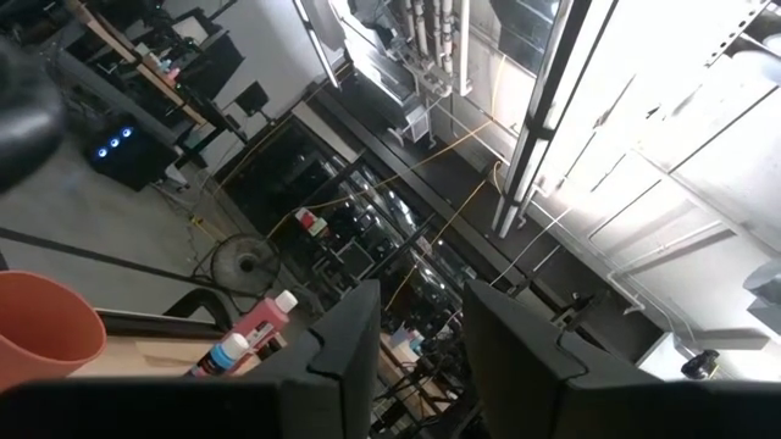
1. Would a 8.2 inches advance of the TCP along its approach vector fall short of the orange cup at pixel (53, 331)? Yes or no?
No.
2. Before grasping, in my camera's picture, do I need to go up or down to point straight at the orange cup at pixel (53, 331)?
The answer is down.
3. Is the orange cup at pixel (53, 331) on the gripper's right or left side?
For the orange cup at pixel (53, 331), it's left.
